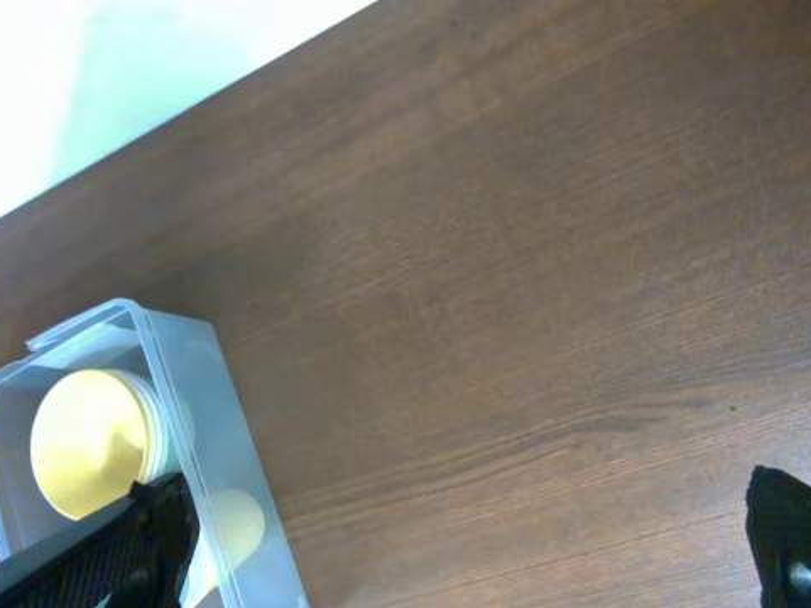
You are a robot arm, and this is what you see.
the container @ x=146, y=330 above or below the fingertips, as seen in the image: above
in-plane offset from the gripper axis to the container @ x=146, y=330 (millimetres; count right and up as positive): -237, -118
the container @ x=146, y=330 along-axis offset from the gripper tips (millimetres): 290
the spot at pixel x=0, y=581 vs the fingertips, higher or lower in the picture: lower
